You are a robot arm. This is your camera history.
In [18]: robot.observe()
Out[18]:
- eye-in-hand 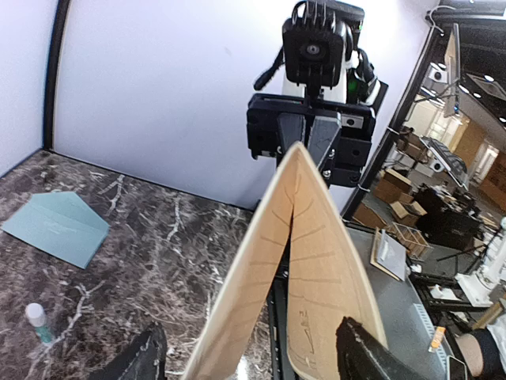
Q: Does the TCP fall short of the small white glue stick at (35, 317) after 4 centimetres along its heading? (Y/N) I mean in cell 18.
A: Y.
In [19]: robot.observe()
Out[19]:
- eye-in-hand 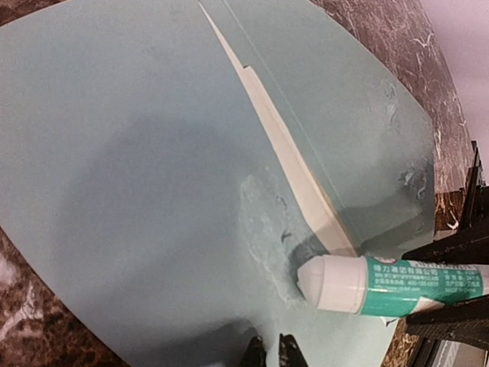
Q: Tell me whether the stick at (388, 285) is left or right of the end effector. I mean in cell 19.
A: Right.
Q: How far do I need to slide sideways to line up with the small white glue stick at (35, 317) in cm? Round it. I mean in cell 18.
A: Left by 26 centimetres.
